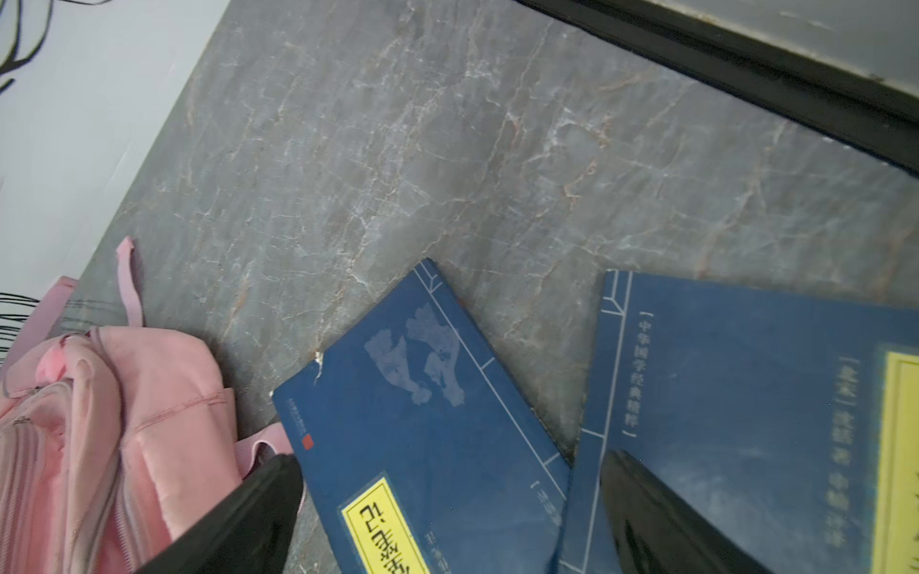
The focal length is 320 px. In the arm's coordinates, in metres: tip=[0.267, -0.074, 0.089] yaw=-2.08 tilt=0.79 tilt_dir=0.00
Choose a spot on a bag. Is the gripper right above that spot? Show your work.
Bag: at (122, 455)
Going straight down, the gripper lands at: (509, 423)
Gap right in the image ≈ -0.226 m
Gap up in the image ≈ -0.024 m
Image right, in the arm's axes = (cos(yaw), sin(yaw)) = (cos(-2.08), sin(-2.08)) = (-0.487, -0.873)
Image up, in the arm's axes = (-sin(yaw), cos(yaw)) = (0.873, -0.487)
Move = gap right × image right + gap up × image up = -0.226 × (-0.487, -0.873) + (-0.024) × (0.873, -0.487) = (0.089, 0.209) m
New position = tip + move = (0.267, -0.074) + (0.089, 0.209) = (0.356, 0.135) m
Length of the move = √(0.089² + 0.209²) = 0.227 m
Lined up (within 0.02 m)? 0.227 ≥ 0.02, so no
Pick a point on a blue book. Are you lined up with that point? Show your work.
Blue book: at (435, 469)
Going straight down, the gripper lands at: (509, 423)
Gap right in the image ≈ -0.040 m
Gap up in the image ≈ -0.023 m
Image right, in the arm's axes = (cos(yaw), sin(yaw)) = (cos(-2.08), sin(-2.08)) = (-0.487, -0.873)
Image up, in the arm's axes = (-sin(yaw), cos(yaw)) = (0.873, -0.487)
Move = gap right × image right + gap up × image up = -0.040 × (-0.487, -0.873) + (-0.023) × (0.873, -0.487) = (-0.001, 0.046) m
New position = tip + move = (0.267, -0.074) + (-0.001, 0.046) = (0.266, -0.028) m
Length of the move = √((-0.001)² + 0.046²) = 0.046 m
Lined up (within 0.02 m)? 0.046 ≥ 0.02, so no
